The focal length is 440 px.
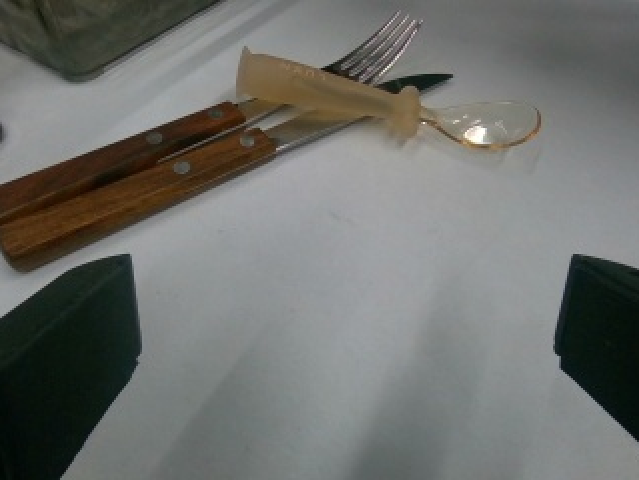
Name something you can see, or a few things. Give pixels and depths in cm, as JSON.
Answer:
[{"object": "wooden-handled cutlery", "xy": [134, 181], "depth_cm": 14.8}]

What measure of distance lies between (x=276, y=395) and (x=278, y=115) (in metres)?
0.12

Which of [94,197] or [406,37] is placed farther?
[406,37]

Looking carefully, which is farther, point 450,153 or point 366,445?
point 450,153

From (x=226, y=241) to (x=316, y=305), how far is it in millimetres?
39

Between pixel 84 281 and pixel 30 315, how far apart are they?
0.45 inches

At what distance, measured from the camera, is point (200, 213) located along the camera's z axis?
156 mm

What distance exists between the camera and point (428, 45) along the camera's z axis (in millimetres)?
243

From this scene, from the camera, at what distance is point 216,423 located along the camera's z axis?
0.375 feet

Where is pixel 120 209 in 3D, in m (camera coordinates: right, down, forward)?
(-0.065, -0.010, 0.141)

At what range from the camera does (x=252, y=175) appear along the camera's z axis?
17.0cm

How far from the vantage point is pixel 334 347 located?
131mm

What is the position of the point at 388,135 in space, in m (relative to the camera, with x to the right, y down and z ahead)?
(0.030, -0.046, 0.192)

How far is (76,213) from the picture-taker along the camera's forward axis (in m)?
0.14

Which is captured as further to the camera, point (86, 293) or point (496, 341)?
point (496, 341)

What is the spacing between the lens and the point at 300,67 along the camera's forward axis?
7.03 inches

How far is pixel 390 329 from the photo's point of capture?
137 millimetres

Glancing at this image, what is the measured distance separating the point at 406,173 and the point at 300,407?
10.3 centimetres
